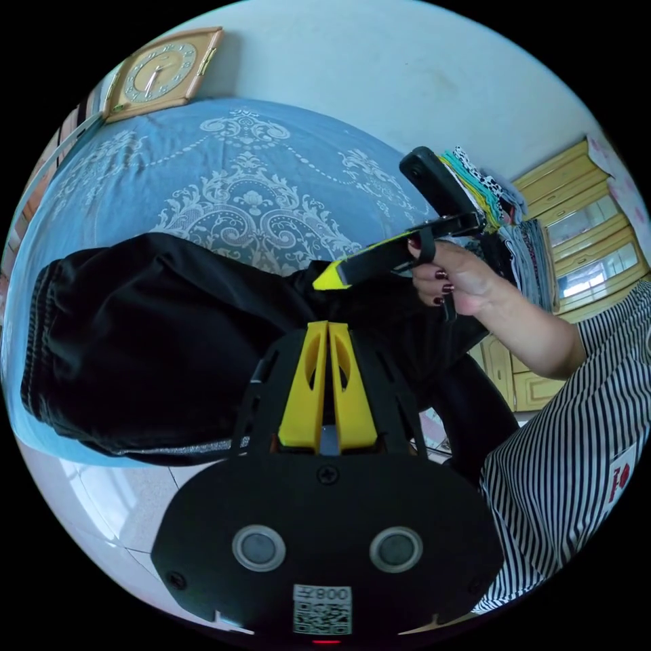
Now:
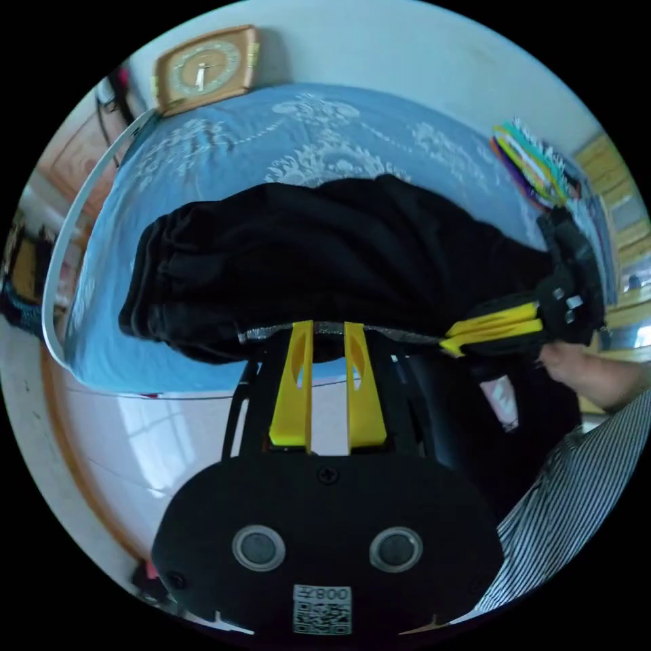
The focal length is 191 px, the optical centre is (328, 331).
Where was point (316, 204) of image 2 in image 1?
[197, 255]
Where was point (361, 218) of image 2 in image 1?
[251, 271]
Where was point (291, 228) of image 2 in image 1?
[165, 289]
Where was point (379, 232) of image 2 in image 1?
[272, 288]
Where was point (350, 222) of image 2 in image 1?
[237, 277]
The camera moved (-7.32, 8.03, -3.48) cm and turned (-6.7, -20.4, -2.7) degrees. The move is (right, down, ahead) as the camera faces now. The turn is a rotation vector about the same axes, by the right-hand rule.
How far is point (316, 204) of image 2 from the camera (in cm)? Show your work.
In image 1: (197, 255)
Lens distortion: too large to triangulate
Depth by eye ≈ 29.5 cm
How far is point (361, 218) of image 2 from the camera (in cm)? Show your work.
In image 1: (251, 271)
Lens distortion: too large to triangulate
Depth by eye ≈ 30.8 cm
